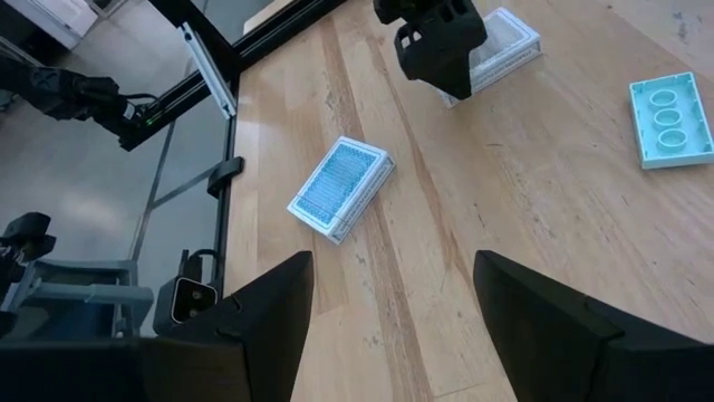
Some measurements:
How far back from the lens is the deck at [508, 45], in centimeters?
around 30.9 cm
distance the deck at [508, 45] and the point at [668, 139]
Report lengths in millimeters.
around 149 mm
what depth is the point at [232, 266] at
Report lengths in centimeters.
around 36.9 cm
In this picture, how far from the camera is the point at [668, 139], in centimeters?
around 21.1 cm
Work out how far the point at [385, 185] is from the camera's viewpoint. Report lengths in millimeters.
around 320 mm
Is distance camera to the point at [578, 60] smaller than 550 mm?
yes
